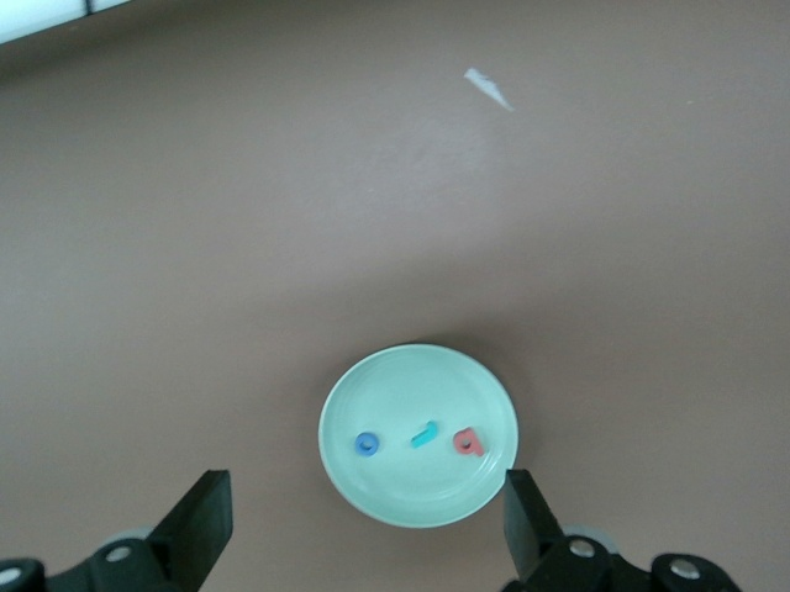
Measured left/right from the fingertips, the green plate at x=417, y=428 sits 29mm to the right.
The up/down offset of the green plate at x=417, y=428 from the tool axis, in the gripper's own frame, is 98mm down.
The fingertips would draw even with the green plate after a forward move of 323mm.
